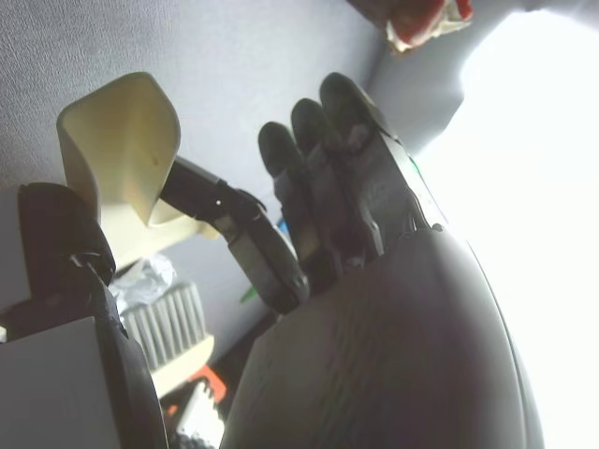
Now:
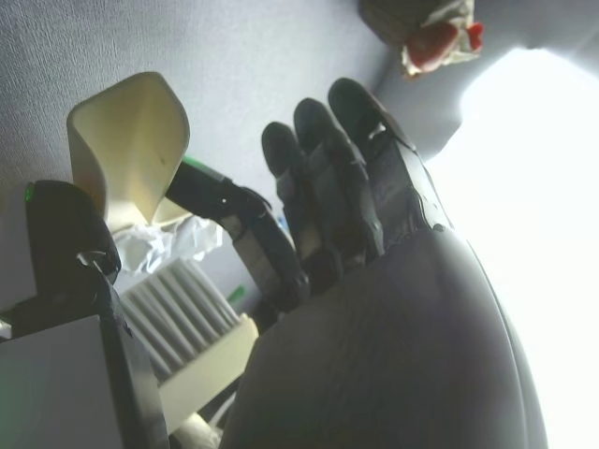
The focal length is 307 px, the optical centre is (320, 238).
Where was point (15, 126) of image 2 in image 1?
out of view
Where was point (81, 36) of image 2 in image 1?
[45, 44]
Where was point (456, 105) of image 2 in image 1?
[456, 79]
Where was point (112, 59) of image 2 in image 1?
[81, 64]
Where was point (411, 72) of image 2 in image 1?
[400, 48]
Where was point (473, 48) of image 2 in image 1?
[463, 15]
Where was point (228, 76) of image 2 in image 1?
[207, 70]
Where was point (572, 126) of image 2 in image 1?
[580, 91]
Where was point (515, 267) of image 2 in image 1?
[531, 246]
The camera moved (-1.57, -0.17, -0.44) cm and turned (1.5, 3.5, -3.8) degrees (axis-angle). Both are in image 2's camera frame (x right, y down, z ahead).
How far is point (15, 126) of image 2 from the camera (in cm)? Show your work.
In image 1: out of view, so can't triangulate
Estimated depth ~ 11.4 cm
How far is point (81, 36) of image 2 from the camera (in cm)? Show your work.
In image 1: (45, 44)
Lens distortion: too large to triangulate
Estimated depth ~ 10.9 cm
